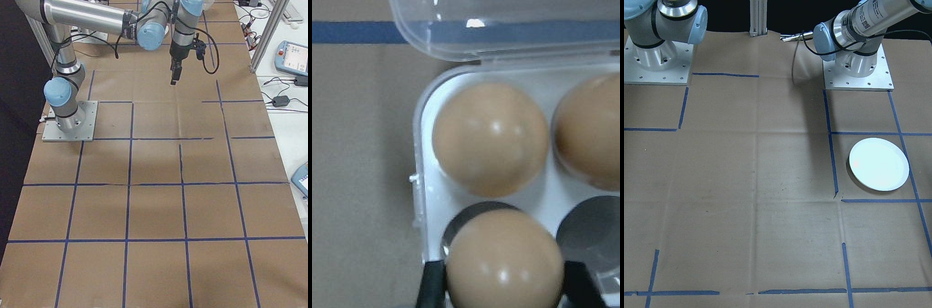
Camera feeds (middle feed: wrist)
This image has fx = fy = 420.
(1) Depth-wise, which is further back, pixel 377,6 or the glossy tan egg at pixel 505,273? Return JSON.
Solution: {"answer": "pixel 377,6"}
(2) Can you tell if pixel 391,242 is more than 4.1 in away from the camera? Return JSON.
Solution: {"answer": true}
(3) What's the distance to pixel 600,269 from the camera position? Measure in inches. Return JSON.
Solution: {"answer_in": 7.6}
(4) the camera and pixel 384,147 less than 10 in apart? Return JSON.
Solution: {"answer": true}
